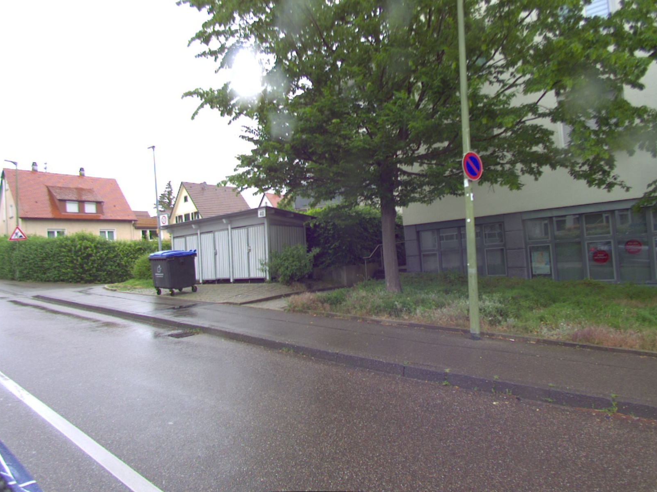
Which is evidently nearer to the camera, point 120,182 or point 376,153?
point 376,153

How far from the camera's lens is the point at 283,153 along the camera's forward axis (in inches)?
318

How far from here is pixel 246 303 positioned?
32.5 feet

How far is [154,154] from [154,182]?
4.50ft

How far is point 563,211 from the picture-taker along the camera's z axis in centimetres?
1071

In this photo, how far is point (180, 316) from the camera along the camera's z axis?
12.0 metres

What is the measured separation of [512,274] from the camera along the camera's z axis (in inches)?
452

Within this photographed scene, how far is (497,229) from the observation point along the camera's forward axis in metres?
12.0

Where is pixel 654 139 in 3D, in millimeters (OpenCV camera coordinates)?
(5302, -1688, 6795)

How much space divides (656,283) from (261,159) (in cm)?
958

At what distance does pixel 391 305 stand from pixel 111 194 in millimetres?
45805

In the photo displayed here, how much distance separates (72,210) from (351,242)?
37042 mm

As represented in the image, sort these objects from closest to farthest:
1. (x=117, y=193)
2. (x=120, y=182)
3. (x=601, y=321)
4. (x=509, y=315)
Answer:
(x=601, y=321)
(x=509, y=315)
(x=117, y=193)
(x=120, y=182)

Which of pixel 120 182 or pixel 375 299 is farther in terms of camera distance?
pixel 120 182

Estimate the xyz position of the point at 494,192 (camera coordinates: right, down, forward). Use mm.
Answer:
(4688, -1482, 11712)

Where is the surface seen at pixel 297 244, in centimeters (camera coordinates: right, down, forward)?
(-101, -4, 1354)

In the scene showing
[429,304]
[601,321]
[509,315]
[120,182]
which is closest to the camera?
[601,321]

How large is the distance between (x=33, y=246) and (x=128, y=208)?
84.1 feet

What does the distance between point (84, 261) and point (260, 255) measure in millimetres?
13393

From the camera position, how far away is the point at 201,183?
190ft

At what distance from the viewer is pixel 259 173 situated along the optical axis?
11309 mm

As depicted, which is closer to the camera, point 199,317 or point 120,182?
point 199,317

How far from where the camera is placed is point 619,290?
8.47 meters
